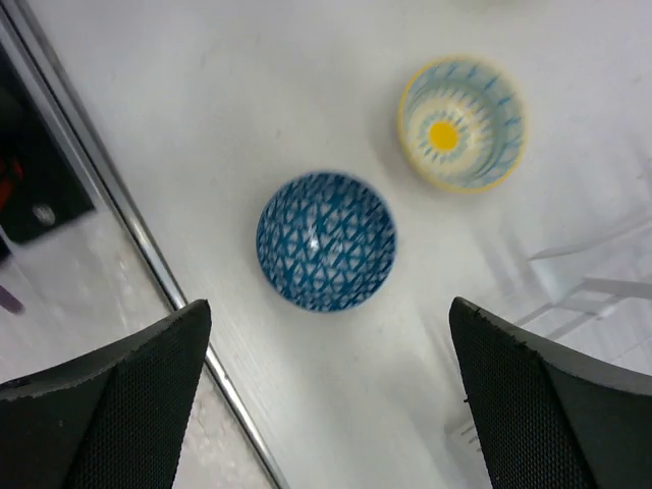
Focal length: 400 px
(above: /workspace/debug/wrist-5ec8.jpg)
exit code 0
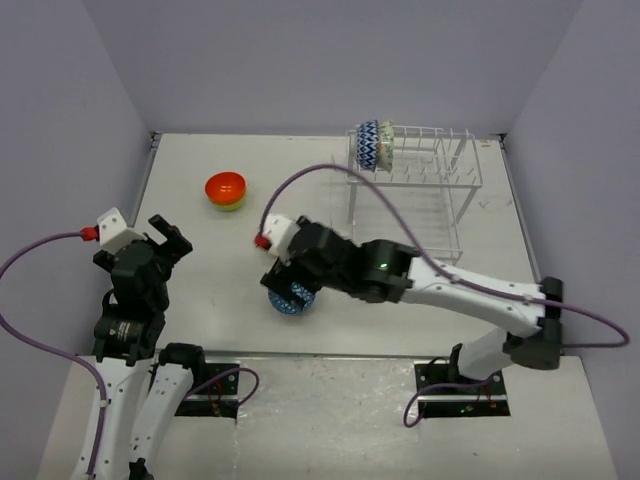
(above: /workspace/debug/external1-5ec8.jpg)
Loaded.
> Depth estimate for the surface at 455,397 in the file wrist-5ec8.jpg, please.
40.8 cm.
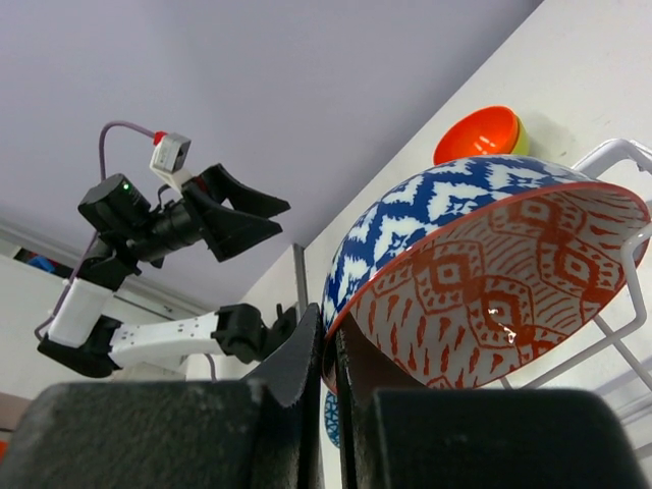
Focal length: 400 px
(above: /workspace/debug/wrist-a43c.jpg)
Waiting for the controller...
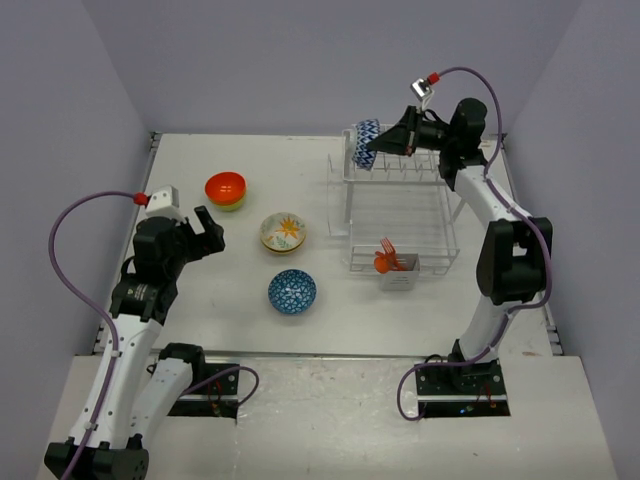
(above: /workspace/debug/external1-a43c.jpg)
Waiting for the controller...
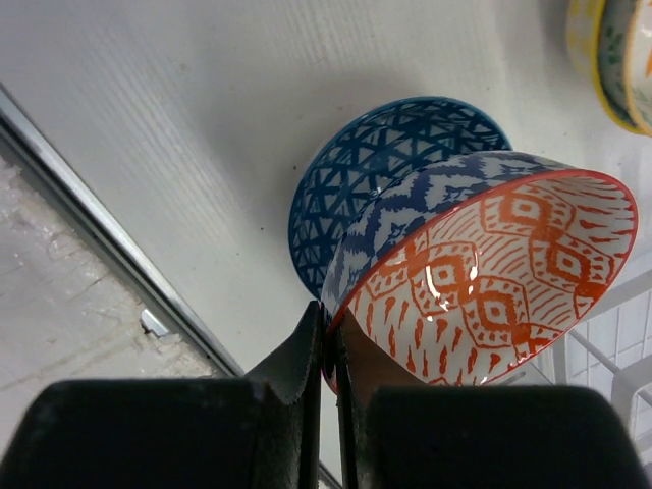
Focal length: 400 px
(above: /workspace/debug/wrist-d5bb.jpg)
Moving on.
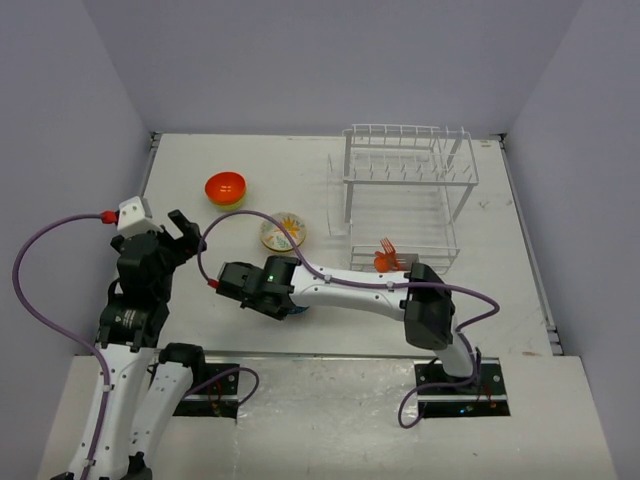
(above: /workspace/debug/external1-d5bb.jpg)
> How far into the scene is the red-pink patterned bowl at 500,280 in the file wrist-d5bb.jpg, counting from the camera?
17.8 cm.
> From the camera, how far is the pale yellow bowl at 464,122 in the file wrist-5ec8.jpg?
40.0 cm.
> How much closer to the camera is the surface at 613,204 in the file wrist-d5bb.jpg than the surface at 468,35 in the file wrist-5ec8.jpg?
28.0 cm.
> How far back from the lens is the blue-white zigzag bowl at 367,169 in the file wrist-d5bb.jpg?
17.5 cm.
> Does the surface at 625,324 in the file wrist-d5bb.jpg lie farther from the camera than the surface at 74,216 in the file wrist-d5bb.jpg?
Yep.
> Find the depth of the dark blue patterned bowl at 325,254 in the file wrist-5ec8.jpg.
36.9 cm.
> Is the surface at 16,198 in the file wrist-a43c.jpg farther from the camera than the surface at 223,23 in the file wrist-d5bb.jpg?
Yep.
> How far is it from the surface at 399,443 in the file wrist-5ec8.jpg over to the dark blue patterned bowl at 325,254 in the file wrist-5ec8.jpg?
20.6 cm.
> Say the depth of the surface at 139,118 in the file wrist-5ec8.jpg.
36.6 cm.
